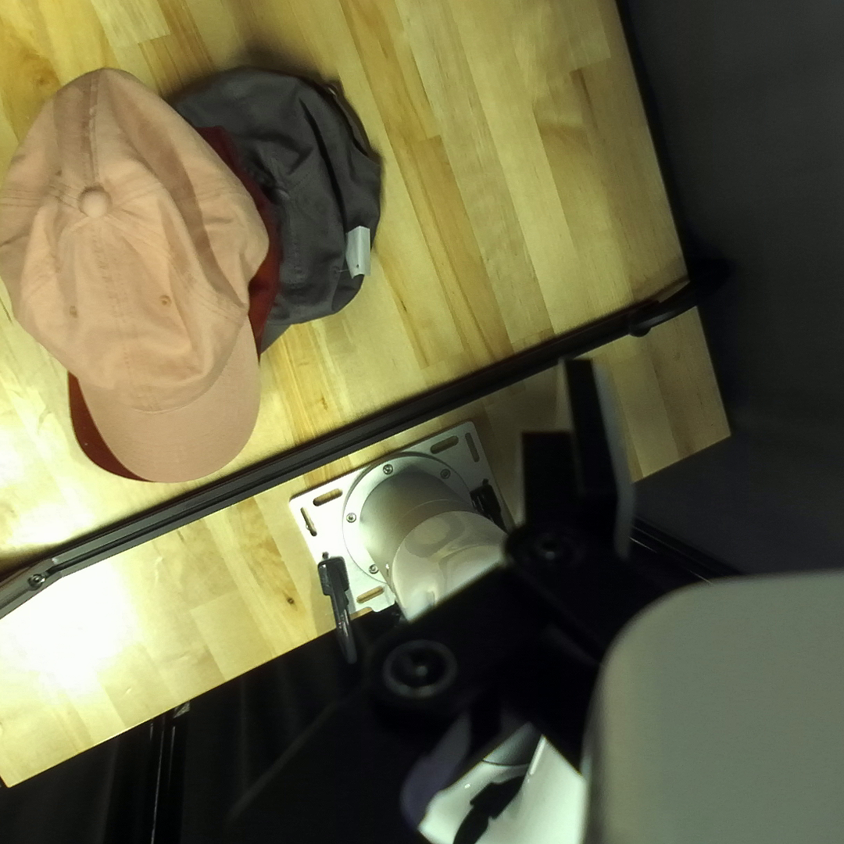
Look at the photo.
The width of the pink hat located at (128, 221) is 166 millimeters.
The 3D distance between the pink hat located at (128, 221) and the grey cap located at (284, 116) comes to 157 millimeters.
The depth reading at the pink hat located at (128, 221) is 522 millimeters.
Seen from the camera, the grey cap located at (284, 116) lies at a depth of 613 millimeters.
